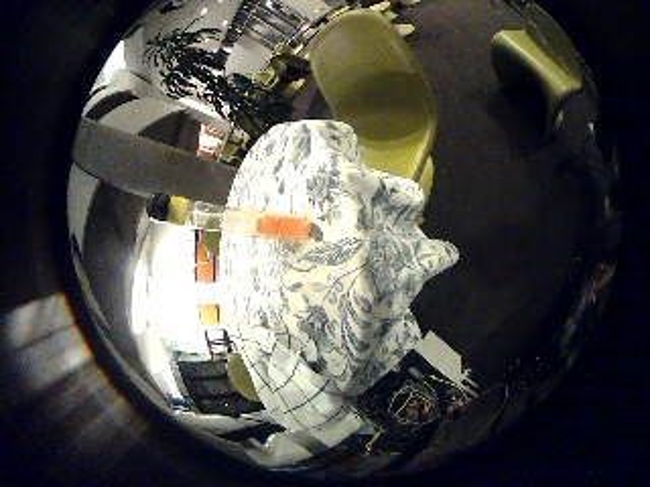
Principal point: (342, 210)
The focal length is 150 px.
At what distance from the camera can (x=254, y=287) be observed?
334 millimetres

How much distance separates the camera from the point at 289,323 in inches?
9.01

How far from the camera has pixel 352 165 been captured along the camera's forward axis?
250 mm

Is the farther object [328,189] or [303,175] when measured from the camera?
[303,175]

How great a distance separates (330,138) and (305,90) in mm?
2969

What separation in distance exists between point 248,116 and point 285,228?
69.32 inches

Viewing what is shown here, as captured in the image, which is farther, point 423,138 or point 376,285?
point 423,138

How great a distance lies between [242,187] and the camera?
53.9 centimetres

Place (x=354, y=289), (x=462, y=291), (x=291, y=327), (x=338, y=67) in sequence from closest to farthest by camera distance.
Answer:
(x=354, y=289) → (x=291, y=327) → (x=338, y=67) → (x=462, y=291)

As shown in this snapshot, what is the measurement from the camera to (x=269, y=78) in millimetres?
2696

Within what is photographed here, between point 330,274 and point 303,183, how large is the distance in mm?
164

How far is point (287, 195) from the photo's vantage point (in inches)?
11.82

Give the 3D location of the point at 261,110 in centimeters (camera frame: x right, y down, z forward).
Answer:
(-90.7, -98.7, 133.1)

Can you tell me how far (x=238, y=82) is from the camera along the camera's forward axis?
3.467ft

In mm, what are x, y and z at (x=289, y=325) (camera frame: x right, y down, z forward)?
(-107, 231, 228)

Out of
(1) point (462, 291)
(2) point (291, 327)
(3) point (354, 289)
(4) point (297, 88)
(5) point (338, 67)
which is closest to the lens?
(3) point (354, 289)

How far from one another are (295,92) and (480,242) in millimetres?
3425

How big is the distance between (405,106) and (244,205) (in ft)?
2.13

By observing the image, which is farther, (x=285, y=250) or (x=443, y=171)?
(x=443, y=171)

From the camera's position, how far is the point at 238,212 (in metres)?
0.16

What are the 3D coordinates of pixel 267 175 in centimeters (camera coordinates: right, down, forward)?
(-22.0, -7.7, 39.2)

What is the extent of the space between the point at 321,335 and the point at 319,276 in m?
0.10

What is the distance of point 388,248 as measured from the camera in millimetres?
218
